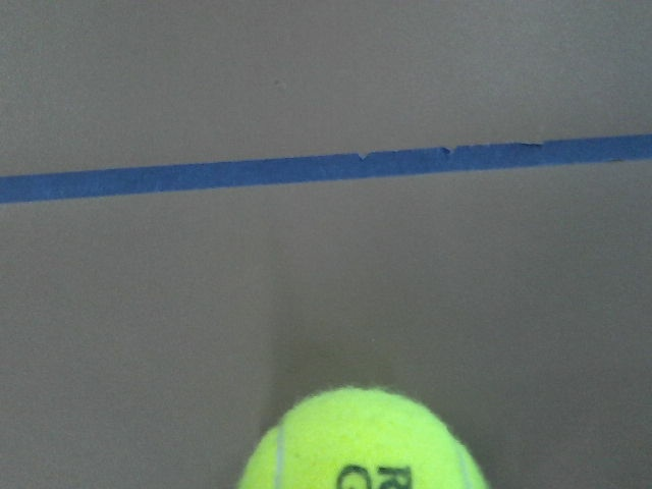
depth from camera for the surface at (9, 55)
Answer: 7 in
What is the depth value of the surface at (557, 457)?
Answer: 7 in
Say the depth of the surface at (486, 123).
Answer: 7 in
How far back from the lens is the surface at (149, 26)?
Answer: 7 in
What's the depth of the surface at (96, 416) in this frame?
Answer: 6 in
